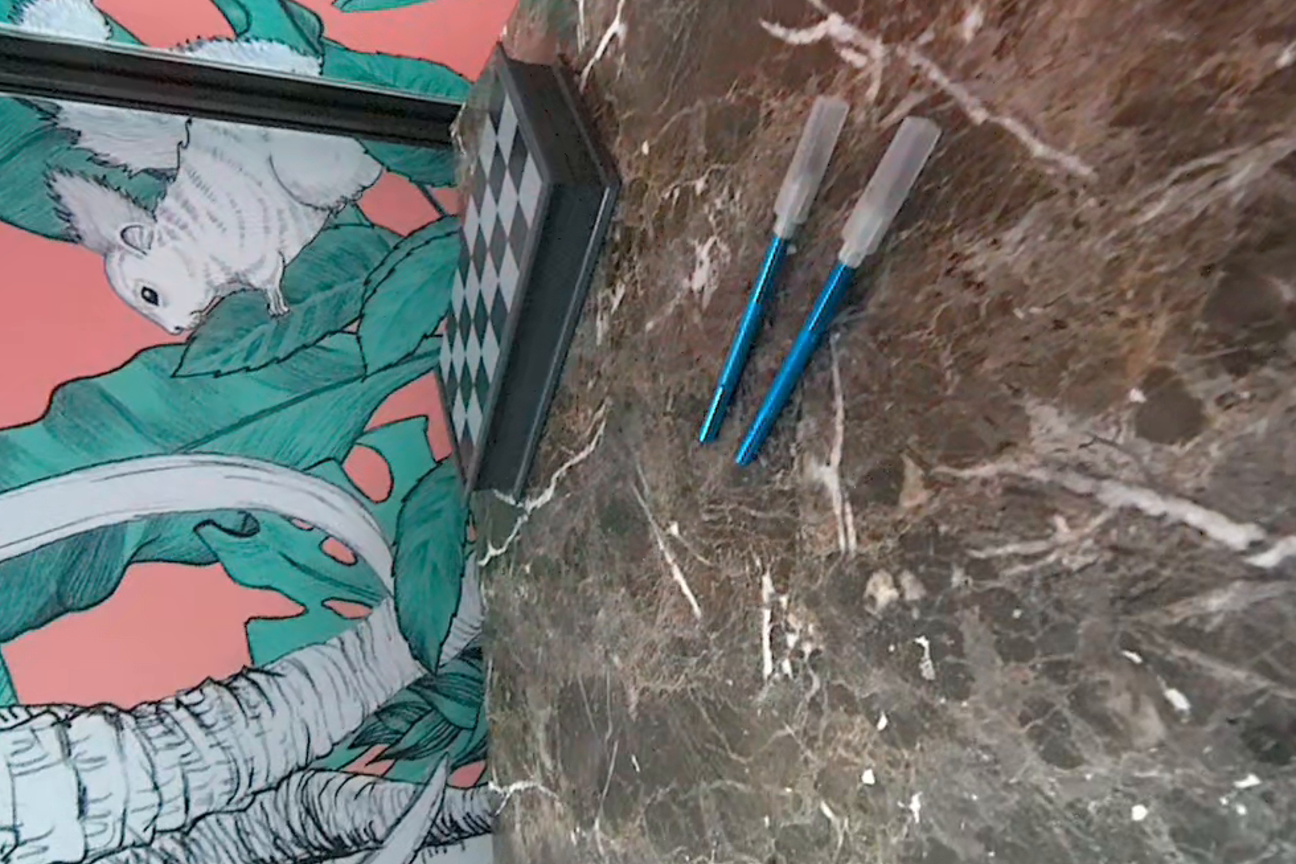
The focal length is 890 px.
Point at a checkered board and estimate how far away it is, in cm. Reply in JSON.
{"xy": [538, 181], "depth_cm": 46.0}
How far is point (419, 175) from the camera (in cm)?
79.8
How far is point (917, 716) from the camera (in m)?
0.28
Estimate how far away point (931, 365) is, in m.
0.27
